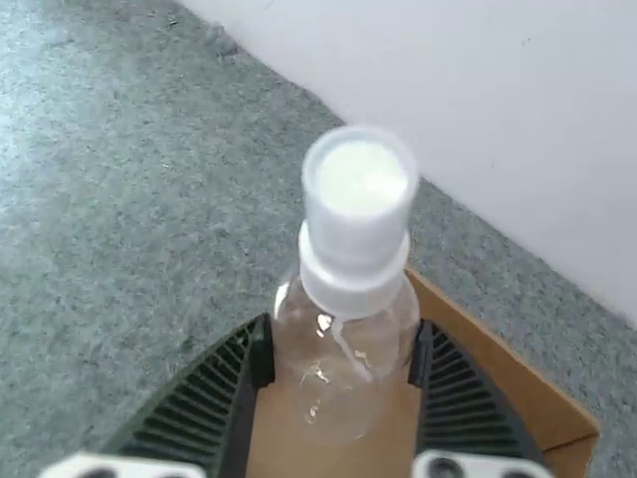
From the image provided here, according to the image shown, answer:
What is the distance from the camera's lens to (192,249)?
29.7cm

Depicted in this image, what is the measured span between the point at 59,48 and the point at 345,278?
40.4 centimetres

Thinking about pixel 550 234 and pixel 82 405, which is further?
pixel 550 234

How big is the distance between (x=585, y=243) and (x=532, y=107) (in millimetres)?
110

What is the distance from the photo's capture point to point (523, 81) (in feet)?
0.954

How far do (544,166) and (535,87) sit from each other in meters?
0.057

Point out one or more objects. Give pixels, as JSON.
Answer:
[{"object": "clear bottle", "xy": [343, 344]}]

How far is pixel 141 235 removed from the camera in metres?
0.294

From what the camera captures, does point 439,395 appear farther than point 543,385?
No

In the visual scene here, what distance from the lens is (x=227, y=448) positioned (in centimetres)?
8.1

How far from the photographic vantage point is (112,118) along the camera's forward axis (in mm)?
345

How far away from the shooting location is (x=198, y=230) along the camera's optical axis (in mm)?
306

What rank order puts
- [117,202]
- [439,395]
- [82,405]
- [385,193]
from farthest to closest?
1. [117,202]
2. [82,405]
3. [439,395]
4. [385,193]

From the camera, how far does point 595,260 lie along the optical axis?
1.092 ft

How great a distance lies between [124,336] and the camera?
0.256 meters

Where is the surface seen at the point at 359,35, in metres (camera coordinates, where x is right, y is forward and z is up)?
(0.024, 0.347, 0.158)

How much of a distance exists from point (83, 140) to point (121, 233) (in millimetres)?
89

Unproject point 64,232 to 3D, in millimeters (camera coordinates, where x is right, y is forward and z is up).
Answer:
(-166, 284, 5)
